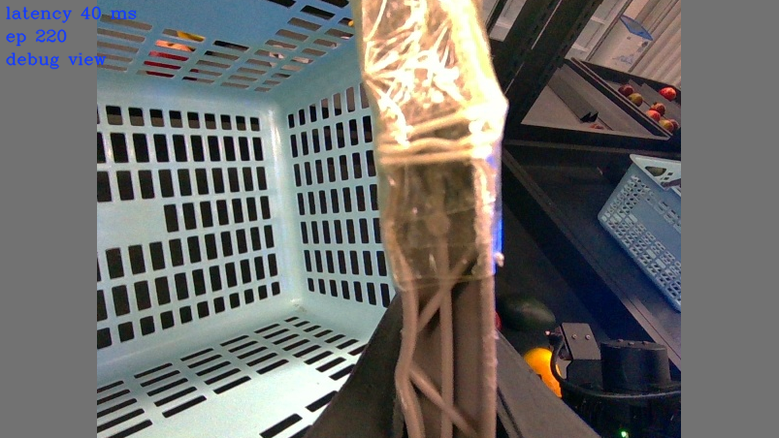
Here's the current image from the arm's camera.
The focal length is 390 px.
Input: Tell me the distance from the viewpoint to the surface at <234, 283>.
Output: 0.330 m
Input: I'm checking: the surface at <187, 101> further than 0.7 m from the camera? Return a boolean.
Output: False
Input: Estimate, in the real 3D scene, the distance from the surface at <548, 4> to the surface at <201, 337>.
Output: 0.983 m
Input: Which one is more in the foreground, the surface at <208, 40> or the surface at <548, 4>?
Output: The surface at <208, 40>
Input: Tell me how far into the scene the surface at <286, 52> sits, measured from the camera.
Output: 0.251 m
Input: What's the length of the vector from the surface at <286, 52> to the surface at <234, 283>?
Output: 0.192 m
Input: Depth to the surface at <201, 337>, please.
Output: 0.307 m
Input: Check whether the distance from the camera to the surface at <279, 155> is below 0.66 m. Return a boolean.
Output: True
